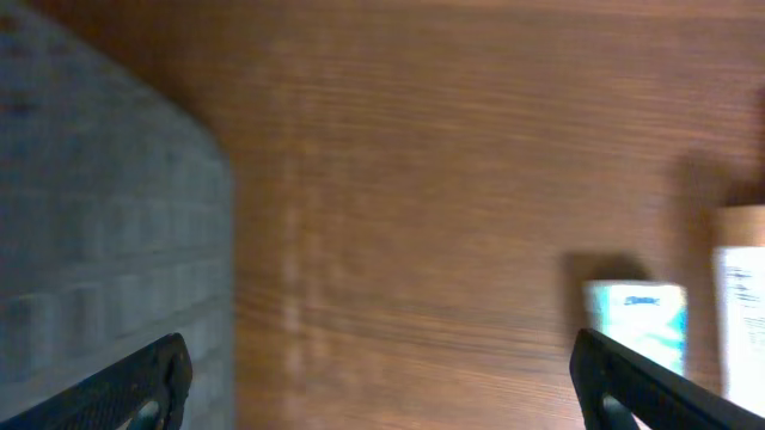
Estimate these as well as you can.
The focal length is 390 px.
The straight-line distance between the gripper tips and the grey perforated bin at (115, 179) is 177mm.
